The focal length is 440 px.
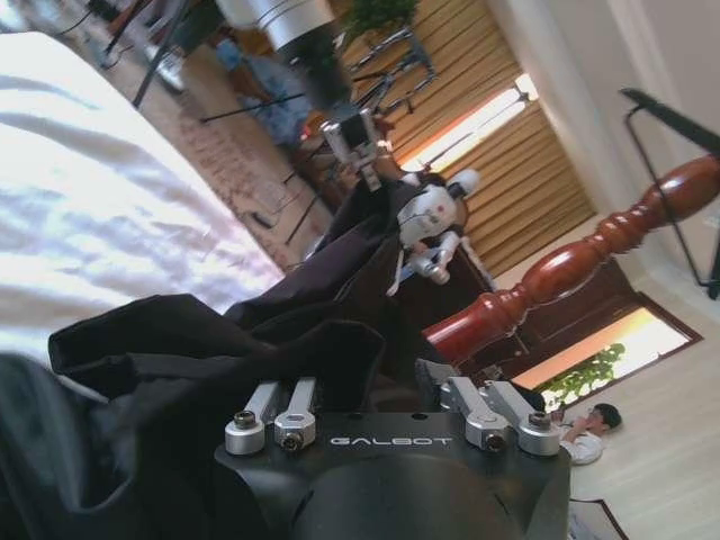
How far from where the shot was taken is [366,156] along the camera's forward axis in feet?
1.430

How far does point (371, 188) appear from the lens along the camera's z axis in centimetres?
44.4
